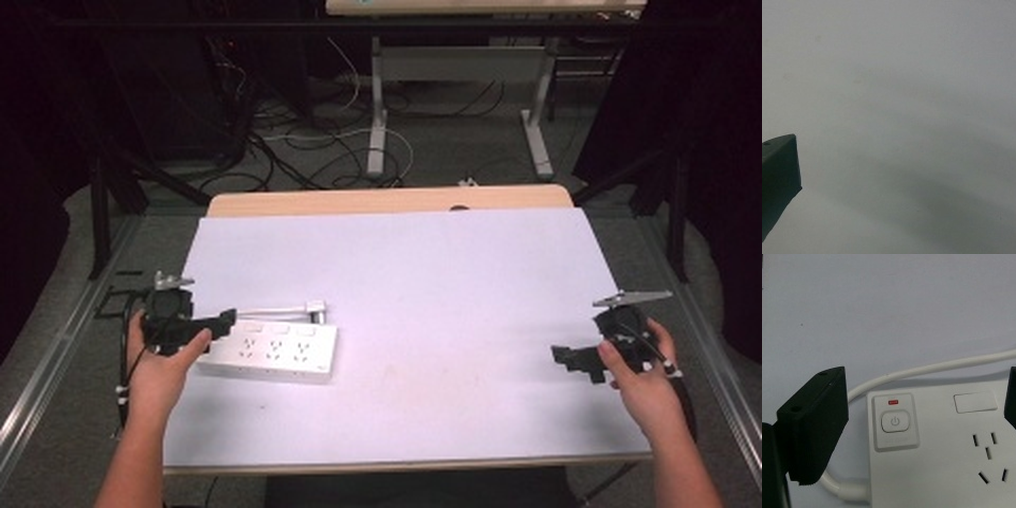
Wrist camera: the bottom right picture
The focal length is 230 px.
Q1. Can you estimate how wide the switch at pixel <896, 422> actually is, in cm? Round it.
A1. 2

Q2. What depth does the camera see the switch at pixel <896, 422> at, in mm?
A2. 155

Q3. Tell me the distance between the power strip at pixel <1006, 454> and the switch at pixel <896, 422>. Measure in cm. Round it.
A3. 8

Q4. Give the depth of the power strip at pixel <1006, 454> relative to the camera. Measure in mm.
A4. 151

